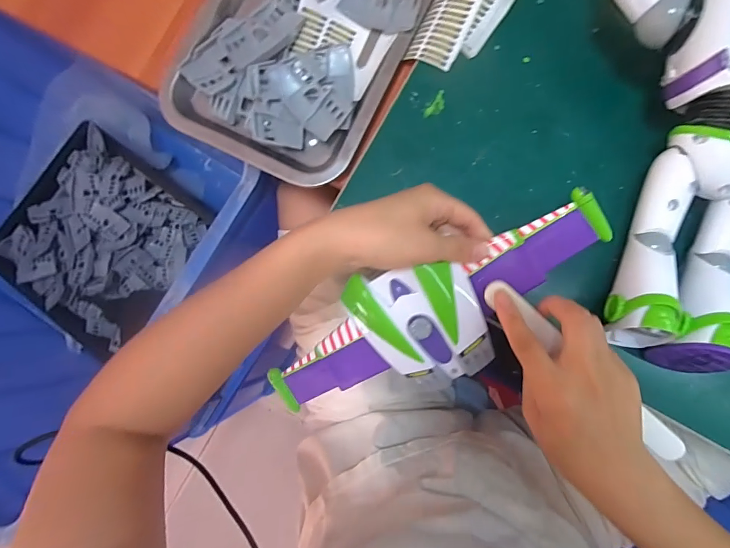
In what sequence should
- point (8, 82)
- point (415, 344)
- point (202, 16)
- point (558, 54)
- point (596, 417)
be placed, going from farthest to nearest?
point (8, 82), point (202, 16), point (558, 54), point (415, 344), point (596, 417)

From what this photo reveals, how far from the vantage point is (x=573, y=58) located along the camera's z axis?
326mm

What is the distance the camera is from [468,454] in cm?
38.5

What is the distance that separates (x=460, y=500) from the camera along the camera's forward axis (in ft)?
1.12

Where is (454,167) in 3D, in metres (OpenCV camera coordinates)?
(0.076, -0.090, 0.329)

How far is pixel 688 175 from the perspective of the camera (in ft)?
0.85

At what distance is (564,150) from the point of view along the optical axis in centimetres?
31.9

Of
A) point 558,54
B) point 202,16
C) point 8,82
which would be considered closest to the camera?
point 558,54

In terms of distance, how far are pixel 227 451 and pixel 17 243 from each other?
64.1 centimetres

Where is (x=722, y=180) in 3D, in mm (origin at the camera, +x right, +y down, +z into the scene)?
(245, -64, 254)

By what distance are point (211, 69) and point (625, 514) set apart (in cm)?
46.3

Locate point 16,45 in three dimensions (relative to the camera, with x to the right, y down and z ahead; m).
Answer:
(-0.585, -0.387, 0.718)

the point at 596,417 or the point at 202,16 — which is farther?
the point at 202,16

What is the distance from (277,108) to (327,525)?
0.39m

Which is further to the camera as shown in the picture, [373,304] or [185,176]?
[185,176]

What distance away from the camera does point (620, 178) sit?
0.31 meters

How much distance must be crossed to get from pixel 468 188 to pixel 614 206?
12.0cm

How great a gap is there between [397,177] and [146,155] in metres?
0.61

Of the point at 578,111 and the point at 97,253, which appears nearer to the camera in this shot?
the point at 578,111

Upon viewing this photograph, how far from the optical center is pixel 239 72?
363mm

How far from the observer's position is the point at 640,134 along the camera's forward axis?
0.30 metres

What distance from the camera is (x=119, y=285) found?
726 mm

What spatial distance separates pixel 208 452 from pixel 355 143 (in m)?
0.99
